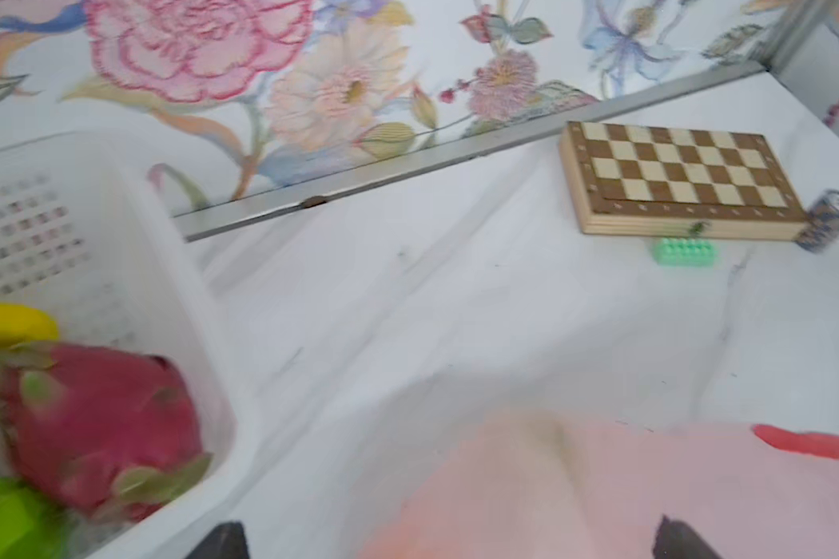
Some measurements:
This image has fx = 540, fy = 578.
Measured along its longest side, the small checkered board at column 658, row 181 is about 10 inches.
Looking through the camera, the small checkered board at column 658, row 181 is about 21 inches away.
From the camera's viewpoint, the farther of the white basket at column 35, row 225 and the dragon fruit at column 93, row 408 is the white basket.
